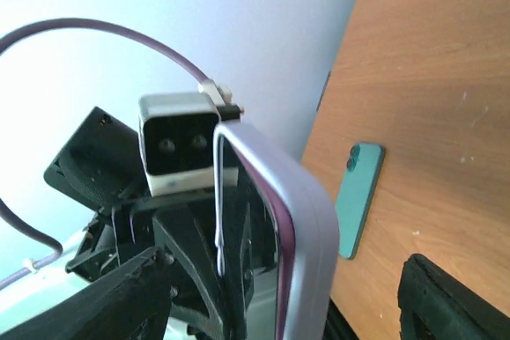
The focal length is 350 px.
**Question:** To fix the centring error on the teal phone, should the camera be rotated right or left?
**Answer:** right

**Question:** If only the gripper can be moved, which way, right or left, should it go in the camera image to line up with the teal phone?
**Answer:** right

